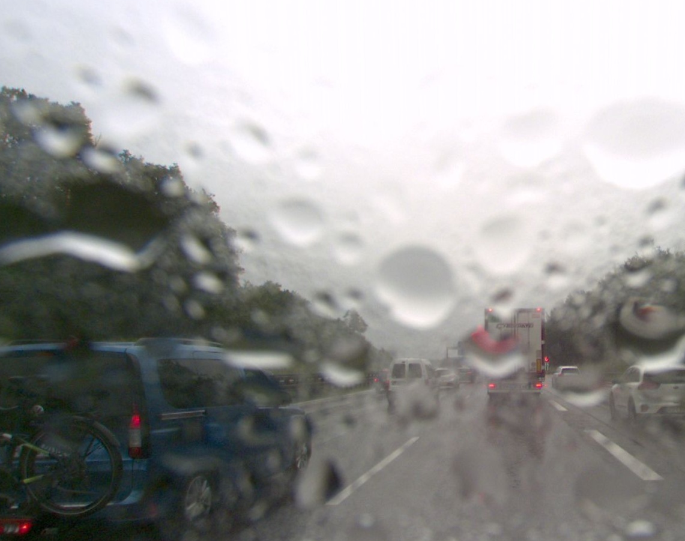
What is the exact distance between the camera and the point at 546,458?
22.5 meters

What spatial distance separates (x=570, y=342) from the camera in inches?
904

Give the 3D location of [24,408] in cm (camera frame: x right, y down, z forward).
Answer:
(-202, 95, 454)

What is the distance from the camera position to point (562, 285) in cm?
2337

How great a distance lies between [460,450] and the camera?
1004 centimetres

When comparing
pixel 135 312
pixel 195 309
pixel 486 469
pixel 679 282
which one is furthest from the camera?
pixel 195 309

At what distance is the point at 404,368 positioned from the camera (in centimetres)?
2309

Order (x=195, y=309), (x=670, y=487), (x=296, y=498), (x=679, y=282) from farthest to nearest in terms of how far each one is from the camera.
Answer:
(x=195, y=309)
(x=679, y=282)
(x=670, y=487)
(x=296, y=498)

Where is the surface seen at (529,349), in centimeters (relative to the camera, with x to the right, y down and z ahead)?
(790, 321, 2355)

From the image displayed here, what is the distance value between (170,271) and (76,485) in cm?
7695

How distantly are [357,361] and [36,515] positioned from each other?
19.2 meters

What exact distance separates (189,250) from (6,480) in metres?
78.0

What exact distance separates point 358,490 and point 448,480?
1.23 meters

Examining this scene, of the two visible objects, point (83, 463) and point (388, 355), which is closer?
point (83, 463)

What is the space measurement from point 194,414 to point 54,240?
67.4m

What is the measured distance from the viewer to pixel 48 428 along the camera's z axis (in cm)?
445

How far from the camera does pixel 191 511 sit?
549cm

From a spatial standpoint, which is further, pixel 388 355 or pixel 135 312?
pixel 135 312

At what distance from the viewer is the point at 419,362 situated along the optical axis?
23.1 metres

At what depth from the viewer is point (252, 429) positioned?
6.76 m

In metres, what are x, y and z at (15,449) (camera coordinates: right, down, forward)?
(-2.12, 1.25, 4.60)

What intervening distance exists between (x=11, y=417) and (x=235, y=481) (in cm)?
250

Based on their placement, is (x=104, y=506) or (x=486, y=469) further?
(x=486, y=469)
